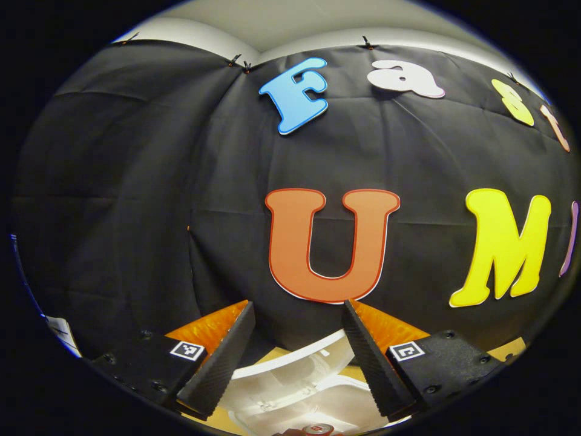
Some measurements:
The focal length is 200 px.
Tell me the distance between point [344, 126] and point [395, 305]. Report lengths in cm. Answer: 50.8
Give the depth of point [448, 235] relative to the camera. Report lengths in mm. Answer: 300
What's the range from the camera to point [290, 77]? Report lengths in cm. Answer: 50.4
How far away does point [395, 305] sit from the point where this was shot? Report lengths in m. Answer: 0.338
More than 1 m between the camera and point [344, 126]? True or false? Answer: False.
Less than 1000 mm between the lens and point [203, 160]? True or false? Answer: True.
